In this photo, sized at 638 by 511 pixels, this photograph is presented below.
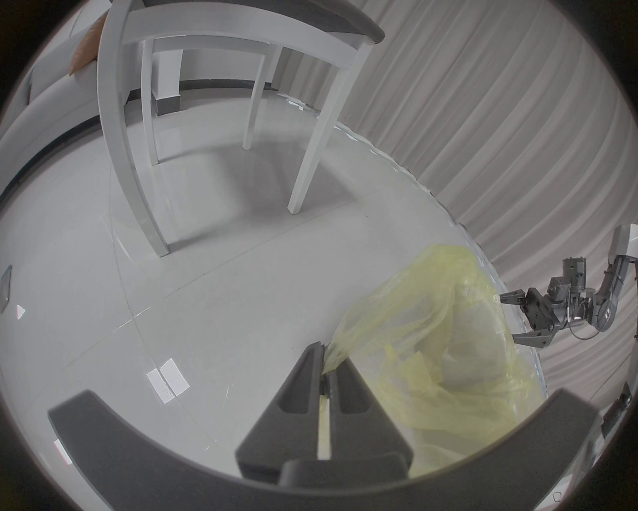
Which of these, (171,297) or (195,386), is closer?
(195,386)

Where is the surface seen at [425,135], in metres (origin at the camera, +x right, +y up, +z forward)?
(0.701, 0.811, 0.889)

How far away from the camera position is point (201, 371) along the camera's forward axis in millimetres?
211

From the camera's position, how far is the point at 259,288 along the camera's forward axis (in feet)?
1.063

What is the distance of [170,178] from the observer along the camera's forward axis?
0.368m

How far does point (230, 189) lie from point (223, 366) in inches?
16.79

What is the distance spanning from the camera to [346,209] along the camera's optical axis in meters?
0.571

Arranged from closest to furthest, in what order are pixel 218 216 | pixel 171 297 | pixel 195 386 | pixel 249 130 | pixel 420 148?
pixel 195 386 < pixel 171 297 < pixel 218 216 < pixel 249 130 < pixel 420 148

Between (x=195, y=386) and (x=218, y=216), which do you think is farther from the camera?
(x=218, y=216)

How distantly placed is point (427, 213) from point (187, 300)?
3.584 feet

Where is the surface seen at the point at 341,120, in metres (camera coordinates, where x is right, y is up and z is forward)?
(0.182, 1.140, 1.198)

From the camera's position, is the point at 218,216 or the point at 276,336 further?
the point at 218,216

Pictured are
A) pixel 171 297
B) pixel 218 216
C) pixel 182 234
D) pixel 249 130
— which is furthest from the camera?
pixel 249 130

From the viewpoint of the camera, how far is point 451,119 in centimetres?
74.0

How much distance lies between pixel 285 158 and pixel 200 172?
0.326m

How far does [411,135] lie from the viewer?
3.149 ft

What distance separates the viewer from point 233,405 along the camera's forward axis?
7.94 inches

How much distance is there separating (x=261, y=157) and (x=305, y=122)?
696 millimetres

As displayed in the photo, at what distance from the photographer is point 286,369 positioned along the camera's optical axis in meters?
0.264

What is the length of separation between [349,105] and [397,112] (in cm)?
40.7

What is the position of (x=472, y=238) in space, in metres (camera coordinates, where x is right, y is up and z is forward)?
(1.108, 0.143, 0.995)

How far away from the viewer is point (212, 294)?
0.926 feet

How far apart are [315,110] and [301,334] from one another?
173.5 cm
